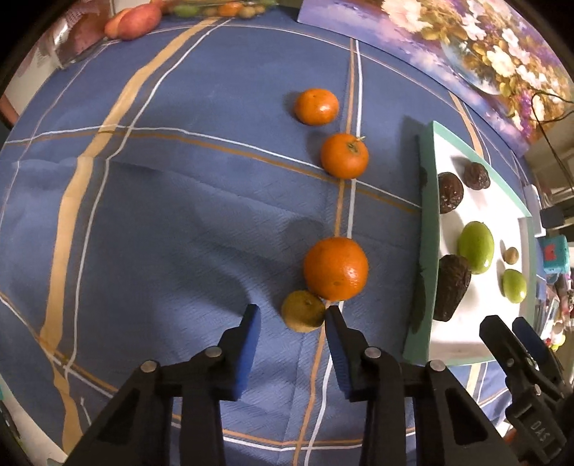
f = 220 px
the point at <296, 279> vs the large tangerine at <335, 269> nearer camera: the large tangerine at <335, 269>
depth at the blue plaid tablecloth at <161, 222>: 13 cm
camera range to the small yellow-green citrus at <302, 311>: 12 cm
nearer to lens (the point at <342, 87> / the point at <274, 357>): the point at <274, 357>
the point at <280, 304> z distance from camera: 14 cm
